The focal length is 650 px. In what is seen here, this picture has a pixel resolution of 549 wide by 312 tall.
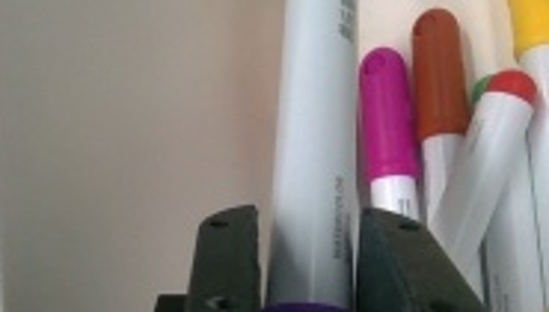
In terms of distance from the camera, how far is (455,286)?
7.9 centimetres

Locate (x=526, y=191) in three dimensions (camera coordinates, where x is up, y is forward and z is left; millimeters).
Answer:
(-11, 201, -77)

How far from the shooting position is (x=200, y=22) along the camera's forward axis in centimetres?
17.9

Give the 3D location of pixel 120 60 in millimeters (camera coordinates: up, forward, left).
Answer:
(20, 137, 33)

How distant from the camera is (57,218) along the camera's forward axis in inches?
4.02

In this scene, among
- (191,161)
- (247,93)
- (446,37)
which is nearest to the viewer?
(191,161)

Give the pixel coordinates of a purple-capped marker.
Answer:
(313, 135)

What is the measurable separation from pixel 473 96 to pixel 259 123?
7.1 cm

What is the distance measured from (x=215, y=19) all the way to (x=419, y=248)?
11.7 centimetres

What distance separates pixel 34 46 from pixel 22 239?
0.036 meters

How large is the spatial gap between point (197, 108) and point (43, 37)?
0.054 m

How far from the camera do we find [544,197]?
0.197 metres

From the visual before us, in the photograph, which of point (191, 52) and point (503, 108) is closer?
point (191, 52)

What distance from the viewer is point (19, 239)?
0.093 m

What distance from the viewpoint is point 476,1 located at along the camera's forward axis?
0.741 ft

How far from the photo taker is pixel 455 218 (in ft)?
0.633

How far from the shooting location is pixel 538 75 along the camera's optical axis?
202mm

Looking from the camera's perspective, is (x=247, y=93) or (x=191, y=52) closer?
(x=191, y=52)
